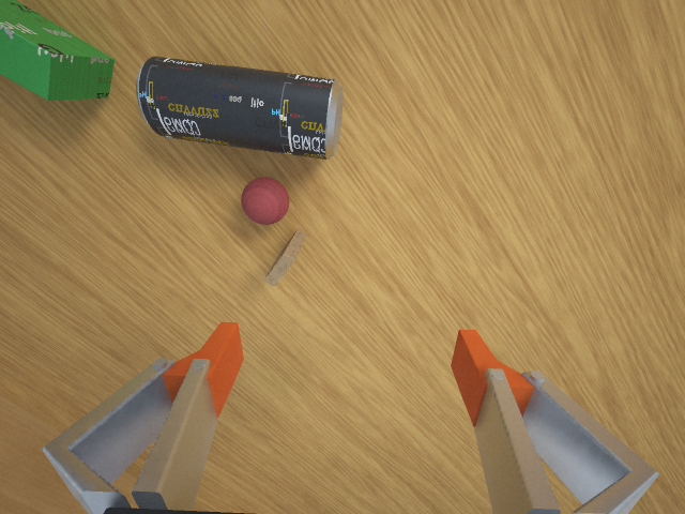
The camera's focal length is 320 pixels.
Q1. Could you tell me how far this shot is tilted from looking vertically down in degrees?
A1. 29

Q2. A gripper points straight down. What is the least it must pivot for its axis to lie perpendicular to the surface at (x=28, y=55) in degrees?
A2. 0

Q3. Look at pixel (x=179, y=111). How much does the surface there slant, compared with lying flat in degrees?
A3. 8

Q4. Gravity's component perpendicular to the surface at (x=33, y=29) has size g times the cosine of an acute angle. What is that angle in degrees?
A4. 90

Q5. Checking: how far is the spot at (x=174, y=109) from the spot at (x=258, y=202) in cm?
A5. 8

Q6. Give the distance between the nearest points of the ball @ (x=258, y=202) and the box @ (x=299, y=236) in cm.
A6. 2

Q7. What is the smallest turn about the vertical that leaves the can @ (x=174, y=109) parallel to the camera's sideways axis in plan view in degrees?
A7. 6

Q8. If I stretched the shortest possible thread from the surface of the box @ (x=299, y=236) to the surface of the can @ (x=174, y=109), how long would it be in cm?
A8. 7

